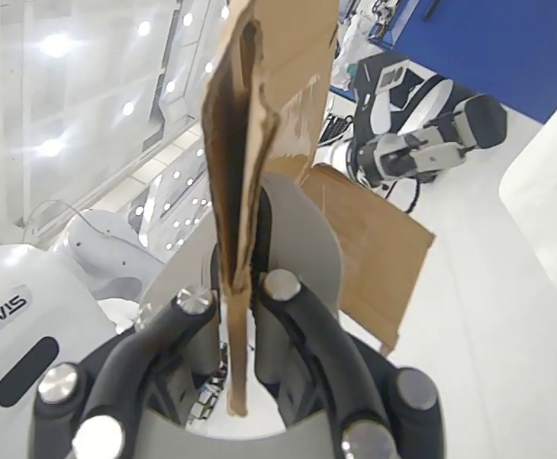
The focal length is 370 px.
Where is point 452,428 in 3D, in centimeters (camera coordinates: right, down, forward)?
(56.4, 64.0, 129.6)

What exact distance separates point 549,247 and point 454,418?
3.406 ft

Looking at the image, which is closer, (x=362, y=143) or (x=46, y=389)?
(x=46, y=389)

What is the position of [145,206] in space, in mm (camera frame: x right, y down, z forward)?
(-2255, -416, 6251)

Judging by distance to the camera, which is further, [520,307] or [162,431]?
[520,307]

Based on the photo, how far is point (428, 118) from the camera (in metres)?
2.339

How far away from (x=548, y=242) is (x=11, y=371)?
609 millimetres

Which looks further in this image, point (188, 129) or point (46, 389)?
point (188, 129)

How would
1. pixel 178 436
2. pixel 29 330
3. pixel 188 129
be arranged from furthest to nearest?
pixel 188 129, pixel 29 330, pixel 178 436

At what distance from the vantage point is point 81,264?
0.489 meters

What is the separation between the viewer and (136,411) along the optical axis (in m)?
0.066

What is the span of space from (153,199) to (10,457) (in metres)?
6.380

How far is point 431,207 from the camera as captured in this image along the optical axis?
2289mm

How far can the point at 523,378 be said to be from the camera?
1144 mm

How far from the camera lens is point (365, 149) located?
454 mm

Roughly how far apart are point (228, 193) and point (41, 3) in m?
5.233

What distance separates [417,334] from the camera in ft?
5.749

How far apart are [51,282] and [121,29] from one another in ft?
19.062

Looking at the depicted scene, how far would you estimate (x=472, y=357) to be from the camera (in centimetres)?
137.8

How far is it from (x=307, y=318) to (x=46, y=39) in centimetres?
530.8

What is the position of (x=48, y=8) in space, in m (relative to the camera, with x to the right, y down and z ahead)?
(-2.703, -2.662, 3.801)

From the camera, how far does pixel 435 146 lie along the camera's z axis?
0.416m

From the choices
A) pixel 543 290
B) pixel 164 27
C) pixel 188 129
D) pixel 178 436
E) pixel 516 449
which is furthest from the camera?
pixel 188 129
